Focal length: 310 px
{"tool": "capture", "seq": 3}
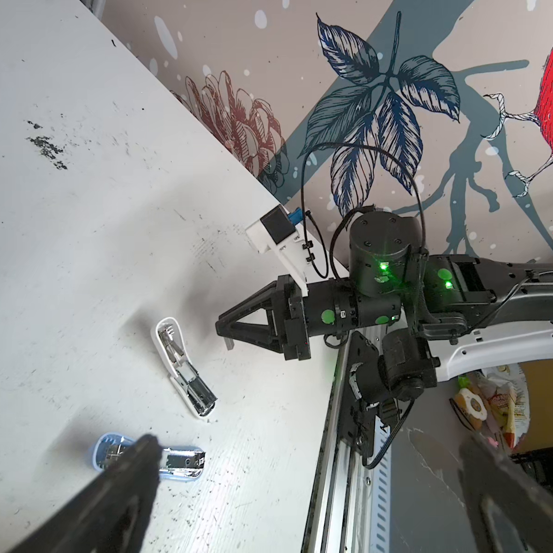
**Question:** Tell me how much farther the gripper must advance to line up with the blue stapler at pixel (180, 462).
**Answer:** Approximately 127mm.

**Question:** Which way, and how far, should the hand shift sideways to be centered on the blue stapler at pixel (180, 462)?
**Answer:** Probably 119mm to the left.

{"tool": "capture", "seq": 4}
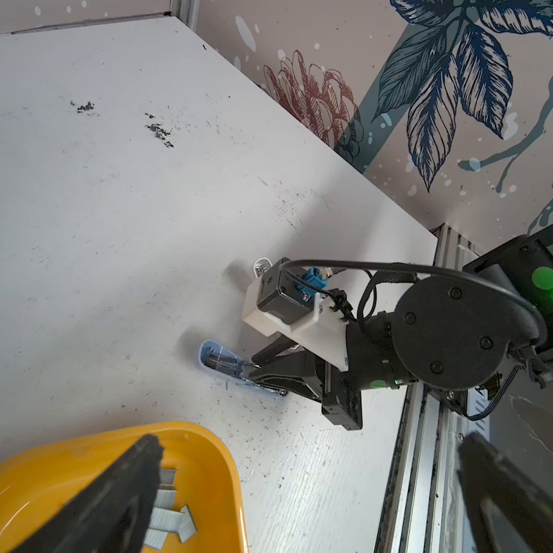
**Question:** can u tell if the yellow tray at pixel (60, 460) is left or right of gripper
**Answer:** Left, judging by the image.

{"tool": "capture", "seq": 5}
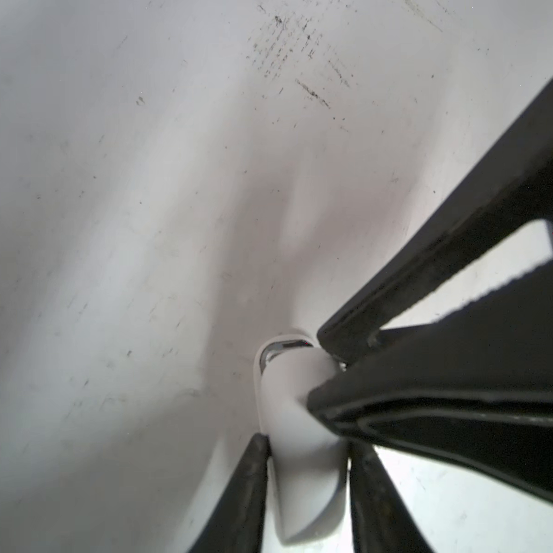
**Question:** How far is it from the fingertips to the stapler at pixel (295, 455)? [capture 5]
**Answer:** Something like 10mm.

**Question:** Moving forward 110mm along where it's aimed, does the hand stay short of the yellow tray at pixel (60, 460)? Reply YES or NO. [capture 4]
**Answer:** NO

